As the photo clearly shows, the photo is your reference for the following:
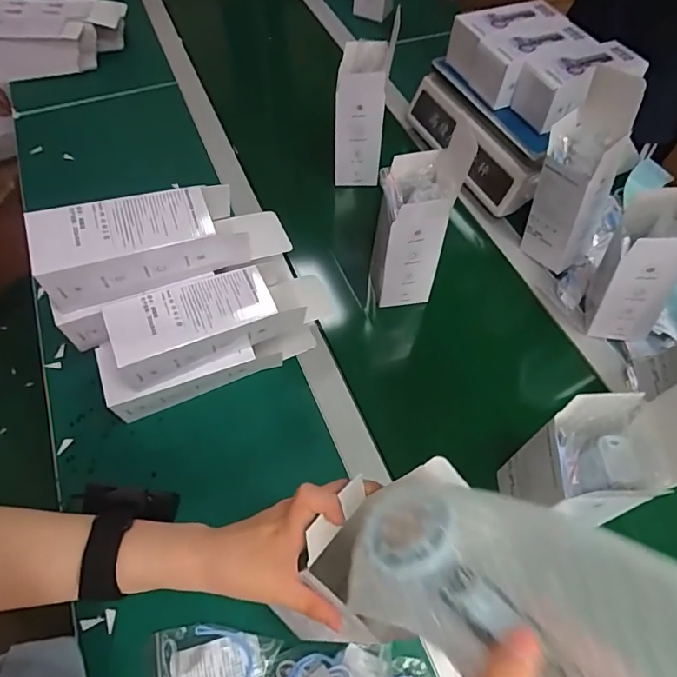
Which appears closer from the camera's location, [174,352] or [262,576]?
[262,576]

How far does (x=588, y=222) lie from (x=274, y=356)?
44.9 cm

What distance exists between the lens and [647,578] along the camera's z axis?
0.174 metres

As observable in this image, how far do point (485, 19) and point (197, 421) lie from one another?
0.695m

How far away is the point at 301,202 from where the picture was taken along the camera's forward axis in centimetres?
167.2

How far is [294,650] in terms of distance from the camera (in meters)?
0.460

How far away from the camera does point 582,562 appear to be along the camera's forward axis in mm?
187

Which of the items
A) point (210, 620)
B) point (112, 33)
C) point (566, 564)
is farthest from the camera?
point (112, 33)

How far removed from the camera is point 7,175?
118.9 cm

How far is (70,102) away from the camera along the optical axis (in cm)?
89.4

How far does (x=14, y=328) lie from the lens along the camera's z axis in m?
1.477

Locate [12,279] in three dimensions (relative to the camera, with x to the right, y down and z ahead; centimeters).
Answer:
(-92.0, -16.7, 139.1)

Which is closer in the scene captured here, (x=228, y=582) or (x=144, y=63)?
(x=228, y=582)

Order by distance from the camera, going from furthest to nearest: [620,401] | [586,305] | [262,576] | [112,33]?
1. [112,33]
2. [586,305]
3. [620,401]
4. [262,576]

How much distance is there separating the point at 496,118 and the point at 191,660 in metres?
0.775

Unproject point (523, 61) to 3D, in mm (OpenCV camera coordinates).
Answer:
(255, -382, 670)

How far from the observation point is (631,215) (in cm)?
54.0

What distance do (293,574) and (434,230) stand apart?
392 millimetres

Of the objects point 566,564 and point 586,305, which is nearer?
point 566,564

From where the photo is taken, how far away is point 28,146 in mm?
834

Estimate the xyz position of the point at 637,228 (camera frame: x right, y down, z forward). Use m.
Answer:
(0.331, -0.121, 0.541)

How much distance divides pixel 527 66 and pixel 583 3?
10.71 inches

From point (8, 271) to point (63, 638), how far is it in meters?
1.208
